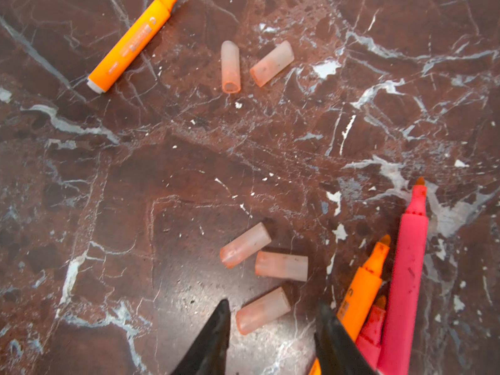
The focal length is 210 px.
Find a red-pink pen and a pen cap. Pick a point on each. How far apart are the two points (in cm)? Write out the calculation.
Red-pink pen: at (401, 309), depth ≈ 12.8 cm
Pen cap: at (264, 310), depth ≈ 14.2 cm
Offset across the image ≈ 8.4 cm
Depth offset = 14.2 - 12.8 = 1.4 cm
Straight-line distance = sqrt(offset across the image^2 + depth offset^2) = sqrt(8.4^2 + 1.4^2) = 8.5 cm
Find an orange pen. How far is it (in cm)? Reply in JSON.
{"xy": [362, 292], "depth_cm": 13.3}
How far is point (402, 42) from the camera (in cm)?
16.9
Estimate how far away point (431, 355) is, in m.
0.133
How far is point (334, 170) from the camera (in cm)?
16.1
